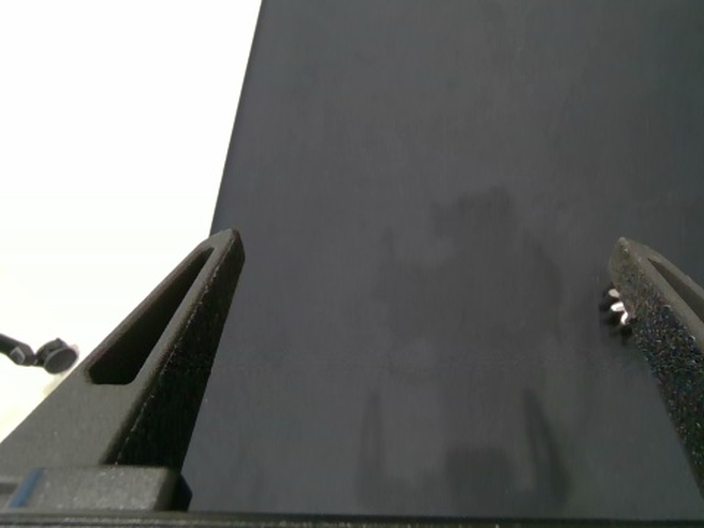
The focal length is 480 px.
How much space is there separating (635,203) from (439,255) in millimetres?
150

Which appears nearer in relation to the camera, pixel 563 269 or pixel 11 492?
pixel 11 492

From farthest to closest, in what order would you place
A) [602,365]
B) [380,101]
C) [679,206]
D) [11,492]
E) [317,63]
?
[317,63]
[380,101]
[679,206]
[602,365]
[11,492]

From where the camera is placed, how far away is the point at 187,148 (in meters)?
0.46

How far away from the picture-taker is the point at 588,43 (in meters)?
0.39

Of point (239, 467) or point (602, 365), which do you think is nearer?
point (602, 365)

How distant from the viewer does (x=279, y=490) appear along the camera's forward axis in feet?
1.09

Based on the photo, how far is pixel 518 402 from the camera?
1.021 ft

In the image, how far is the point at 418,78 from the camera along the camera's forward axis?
41.6 centimetres

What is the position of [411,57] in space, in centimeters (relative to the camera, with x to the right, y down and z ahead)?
(5.4, -18.6, 42.6)

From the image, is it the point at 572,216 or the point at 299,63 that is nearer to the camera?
the point at 572,216

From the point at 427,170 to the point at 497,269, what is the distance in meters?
0.10

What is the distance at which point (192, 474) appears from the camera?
349 millimetres

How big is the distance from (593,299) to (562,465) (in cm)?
11.3

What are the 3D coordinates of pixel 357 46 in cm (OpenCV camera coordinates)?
(0.6, -20.4, 44.4)

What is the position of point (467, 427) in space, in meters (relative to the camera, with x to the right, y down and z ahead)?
(0.078, 0.110, 0.314)

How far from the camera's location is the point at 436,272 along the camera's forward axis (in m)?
0.35

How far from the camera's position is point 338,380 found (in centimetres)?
34.5

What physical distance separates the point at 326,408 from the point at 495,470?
121mm

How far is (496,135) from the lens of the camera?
380 mm

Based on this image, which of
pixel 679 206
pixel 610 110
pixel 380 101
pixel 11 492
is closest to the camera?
pixel 11 492

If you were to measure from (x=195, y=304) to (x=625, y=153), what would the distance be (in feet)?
1.19

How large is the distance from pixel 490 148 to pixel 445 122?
0.05m
